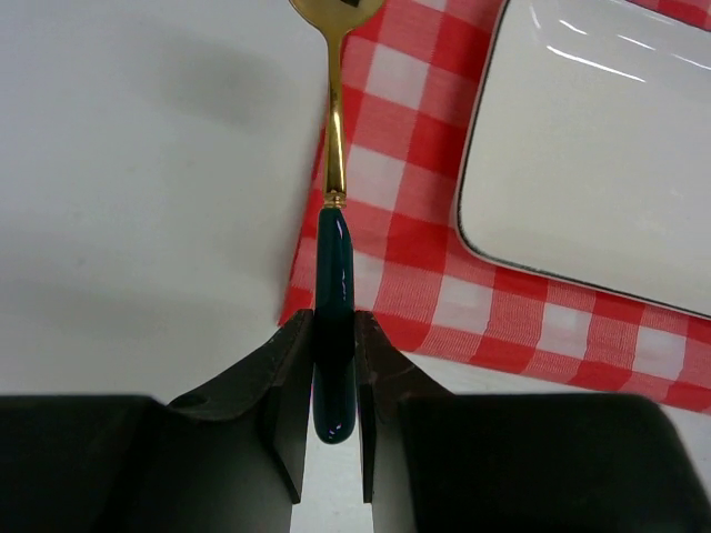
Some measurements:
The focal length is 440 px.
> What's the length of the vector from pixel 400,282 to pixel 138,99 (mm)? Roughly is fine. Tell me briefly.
roughly 167 millimetres
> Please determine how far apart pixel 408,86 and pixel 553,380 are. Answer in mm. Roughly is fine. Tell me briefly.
Looks like 190 millimetres.
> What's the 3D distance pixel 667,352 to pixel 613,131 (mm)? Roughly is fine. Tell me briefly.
Approximately 135 millimetres.
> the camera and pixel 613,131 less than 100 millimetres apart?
No
